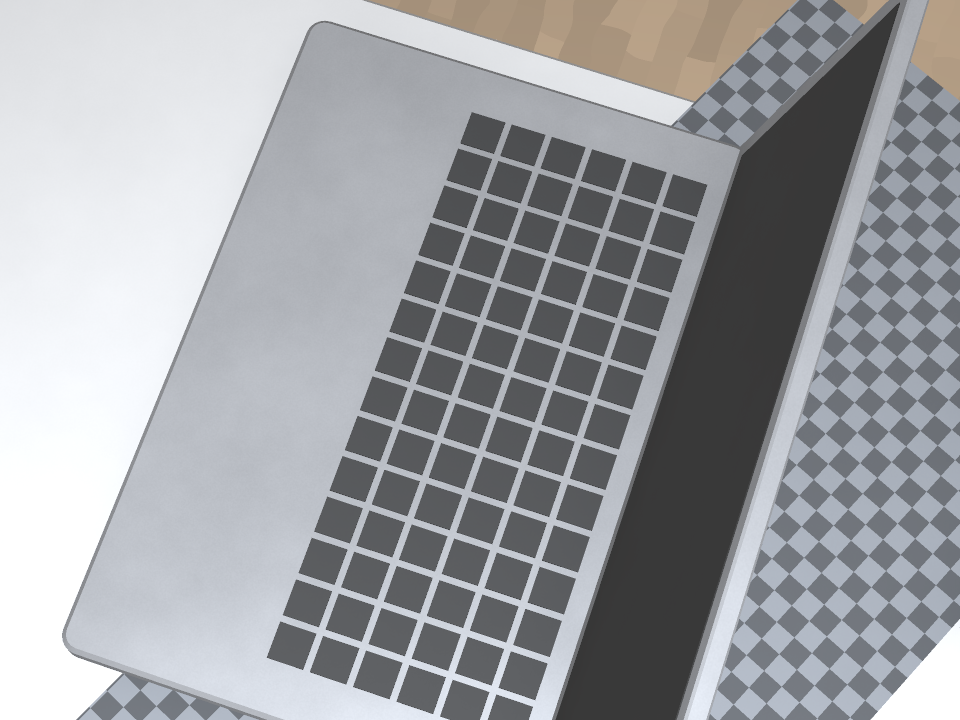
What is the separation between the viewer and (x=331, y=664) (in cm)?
92.4

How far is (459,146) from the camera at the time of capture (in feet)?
3.29

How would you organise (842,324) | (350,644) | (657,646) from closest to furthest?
(657,646) < (350,644) < (842,324)

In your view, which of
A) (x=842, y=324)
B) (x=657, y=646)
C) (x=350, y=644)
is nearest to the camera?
(x=657, y=646)

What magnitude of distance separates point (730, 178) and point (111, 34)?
294 millimetres

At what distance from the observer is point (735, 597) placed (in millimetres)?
748

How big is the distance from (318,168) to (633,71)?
31.59 inches

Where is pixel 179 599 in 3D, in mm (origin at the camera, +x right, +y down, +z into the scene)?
(-126, 100, 934)

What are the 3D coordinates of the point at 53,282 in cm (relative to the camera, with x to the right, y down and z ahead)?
(-19.0, -3.5, 99.7)

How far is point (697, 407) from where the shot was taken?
88.5 centimetres

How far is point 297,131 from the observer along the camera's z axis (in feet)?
3.30

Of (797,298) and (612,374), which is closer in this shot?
(797,298)

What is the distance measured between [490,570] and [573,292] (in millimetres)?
130

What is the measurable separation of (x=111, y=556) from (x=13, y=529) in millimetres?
50

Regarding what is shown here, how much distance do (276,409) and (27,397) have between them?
112 millimetres

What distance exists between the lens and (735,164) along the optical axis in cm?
100.0

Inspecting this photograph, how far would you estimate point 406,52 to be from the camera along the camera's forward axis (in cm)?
101.8

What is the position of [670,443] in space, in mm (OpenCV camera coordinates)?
(77, 34, 905)

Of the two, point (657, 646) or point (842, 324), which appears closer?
point (657, 646)

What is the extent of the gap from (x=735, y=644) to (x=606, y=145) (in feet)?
0.76

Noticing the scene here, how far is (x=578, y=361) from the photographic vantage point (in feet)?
3.18

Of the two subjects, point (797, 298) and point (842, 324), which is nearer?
point (797, 298)

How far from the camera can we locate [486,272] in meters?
0.98
